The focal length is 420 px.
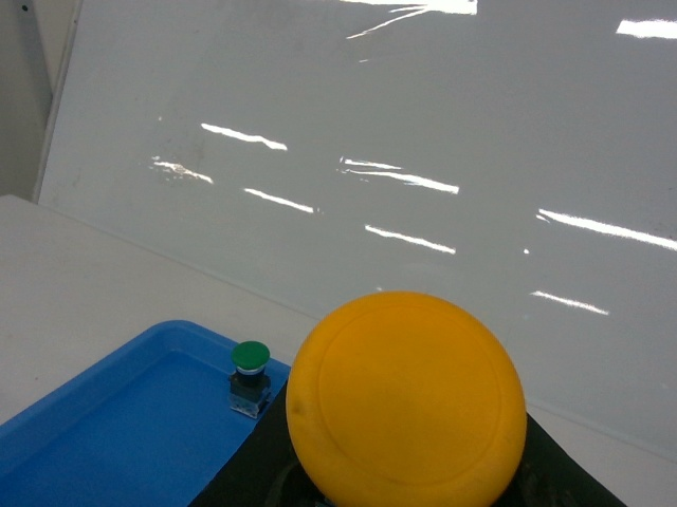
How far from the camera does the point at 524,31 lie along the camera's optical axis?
0.53 metres

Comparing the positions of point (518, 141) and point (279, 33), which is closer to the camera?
point (518, 141)

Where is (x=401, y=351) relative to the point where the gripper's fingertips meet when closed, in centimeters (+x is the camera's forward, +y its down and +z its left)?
(-3.4, -0.8, 0.0)

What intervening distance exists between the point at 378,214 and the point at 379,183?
0.147 ft

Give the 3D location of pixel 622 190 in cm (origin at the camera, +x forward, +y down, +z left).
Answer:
(49.1, -8.0, -32.2)

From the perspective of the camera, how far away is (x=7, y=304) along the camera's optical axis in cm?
56.2

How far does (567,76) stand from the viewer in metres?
0.51

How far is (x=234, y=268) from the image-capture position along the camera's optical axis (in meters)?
0.68

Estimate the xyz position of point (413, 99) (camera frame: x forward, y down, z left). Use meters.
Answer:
(0.581, -0.220, -0.092)

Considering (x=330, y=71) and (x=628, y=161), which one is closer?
(x=628, y=161)

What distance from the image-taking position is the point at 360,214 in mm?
605

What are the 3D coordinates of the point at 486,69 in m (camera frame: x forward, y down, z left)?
(0.545, -0.247, -0.181)

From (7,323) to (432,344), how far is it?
0.64 m

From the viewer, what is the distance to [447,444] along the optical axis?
61 millimetres

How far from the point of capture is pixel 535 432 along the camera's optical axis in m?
0.07

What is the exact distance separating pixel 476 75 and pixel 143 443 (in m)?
0.57

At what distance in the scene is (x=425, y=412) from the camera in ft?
0.20

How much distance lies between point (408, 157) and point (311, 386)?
549 millimetres

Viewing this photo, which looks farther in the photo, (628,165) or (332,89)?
(332,89)

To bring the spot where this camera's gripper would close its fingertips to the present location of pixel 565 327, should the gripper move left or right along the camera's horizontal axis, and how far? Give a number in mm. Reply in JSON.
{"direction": "right", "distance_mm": 258}

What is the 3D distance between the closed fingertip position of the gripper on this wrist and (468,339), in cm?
3.5

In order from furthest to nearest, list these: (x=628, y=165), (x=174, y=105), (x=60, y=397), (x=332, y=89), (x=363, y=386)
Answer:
(x=174, y=105)
(x=332, y=89)
(x=628, y=165)
(x=60, y=397)
(x=363, y=386)

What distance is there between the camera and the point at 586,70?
19.80 inches

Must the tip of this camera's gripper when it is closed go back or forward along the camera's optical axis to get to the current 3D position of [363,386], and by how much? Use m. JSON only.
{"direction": "back", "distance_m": 0.037}

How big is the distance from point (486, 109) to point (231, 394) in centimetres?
46.2

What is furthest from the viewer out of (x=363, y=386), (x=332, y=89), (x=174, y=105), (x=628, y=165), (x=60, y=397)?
(x=174, y=105)

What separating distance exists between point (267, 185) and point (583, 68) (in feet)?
1.48
